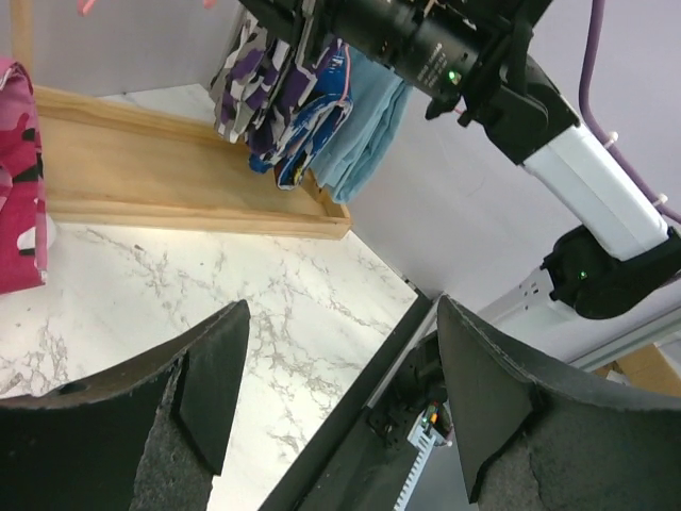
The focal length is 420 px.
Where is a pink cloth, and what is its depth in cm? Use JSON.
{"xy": [22, 186], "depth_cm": 42.9}
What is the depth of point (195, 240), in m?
0.70
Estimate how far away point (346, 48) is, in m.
0.54
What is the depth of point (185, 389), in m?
0.09
